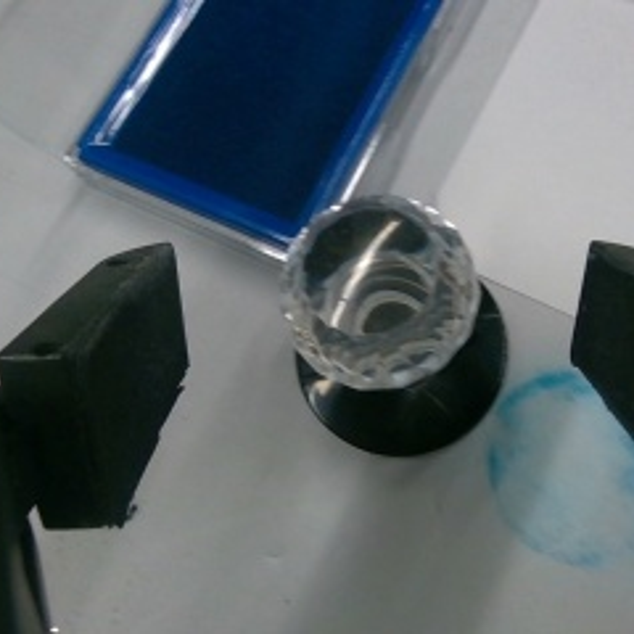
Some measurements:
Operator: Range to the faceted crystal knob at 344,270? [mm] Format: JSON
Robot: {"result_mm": 99}
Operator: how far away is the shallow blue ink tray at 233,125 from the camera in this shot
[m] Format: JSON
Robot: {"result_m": 0.172}
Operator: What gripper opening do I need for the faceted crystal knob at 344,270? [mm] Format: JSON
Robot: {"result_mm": 32}
